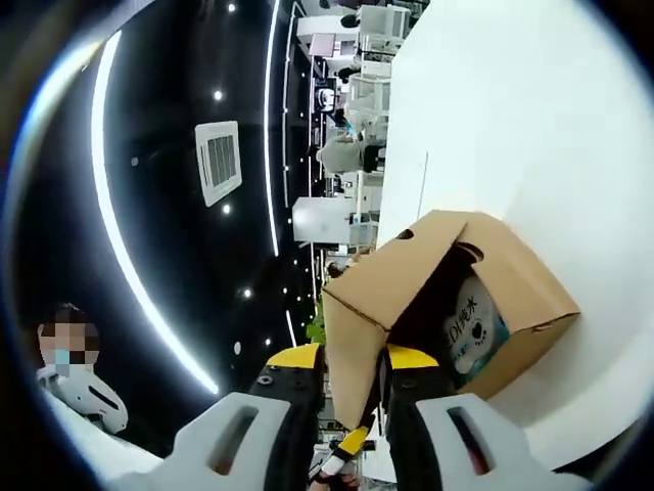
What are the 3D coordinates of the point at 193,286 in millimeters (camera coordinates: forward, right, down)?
(2253, -1903, 479)

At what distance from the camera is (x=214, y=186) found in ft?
7.560

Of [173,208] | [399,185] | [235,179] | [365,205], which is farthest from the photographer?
[365,205]

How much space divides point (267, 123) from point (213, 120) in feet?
5.515

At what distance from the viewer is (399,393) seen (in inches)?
2.56

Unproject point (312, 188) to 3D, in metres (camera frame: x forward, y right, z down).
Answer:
(6.347, -0.913, -1.852)

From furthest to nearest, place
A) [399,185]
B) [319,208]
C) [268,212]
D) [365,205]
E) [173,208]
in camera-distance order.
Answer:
[319,208], [268,212], [365,205], [173,208], [399,185]

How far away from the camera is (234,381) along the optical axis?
295.7 centimetres

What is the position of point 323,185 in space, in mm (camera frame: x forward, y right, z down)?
(6375, -572, -1951)

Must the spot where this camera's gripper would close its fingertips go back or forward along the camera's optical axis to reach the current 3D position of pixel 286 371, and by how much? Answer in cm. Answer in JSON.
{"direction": "back", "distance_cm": 4.7}

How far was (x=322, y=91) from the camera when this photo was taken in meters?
2.760

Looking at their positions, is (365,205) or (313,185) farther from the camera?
(313,185)

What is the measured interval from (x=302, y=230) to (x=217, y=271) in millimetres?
3330

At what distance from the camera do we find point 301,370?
0.266ft

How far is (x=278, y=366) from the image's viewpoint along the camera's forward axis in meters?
0.083

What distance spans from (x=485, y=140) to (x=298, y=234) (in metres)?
5.975

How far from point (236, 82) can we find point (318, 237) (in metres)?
4.435

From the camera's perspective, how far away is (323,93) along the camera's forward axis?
277.6 centimetres

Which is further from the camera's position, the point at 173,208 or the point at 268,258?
the point at 268,258

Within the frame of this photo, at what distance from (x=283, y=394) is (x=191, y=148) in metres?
2.862

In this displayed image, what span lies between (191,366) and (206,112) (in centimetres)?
338.4

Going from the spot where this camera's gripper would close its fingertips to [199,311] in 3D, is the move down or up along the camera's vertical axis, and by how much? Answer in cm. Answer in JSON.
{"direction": "down", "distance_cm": 78.0}

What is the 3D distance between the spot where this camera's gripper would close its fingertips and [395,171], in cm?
41.0

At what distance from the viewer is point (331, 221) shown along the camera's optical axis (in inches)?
228.59

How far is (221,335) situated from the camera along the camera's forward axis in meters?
2.788

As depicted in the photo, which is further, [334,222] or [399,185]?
[334,222]

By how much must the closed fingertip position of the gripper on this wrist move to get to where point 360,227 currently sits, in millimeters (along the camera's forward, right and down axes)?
(3664, 308, -442)
